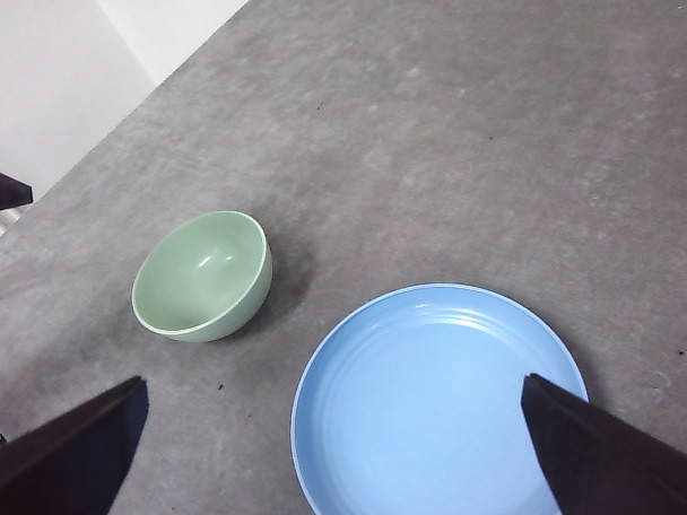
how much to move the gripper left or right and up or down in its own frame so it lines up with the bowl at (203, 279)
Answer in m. left: 0.135 metres, down: 0.128 metres
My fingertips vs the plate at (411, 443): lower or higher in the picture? higher
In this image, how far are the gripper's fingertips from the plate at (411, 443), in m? around 0.255 metres
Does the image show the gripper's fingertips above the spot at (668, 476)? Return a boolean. true
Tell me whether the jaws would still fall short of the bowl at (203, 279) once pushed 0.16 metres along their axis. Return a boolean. true
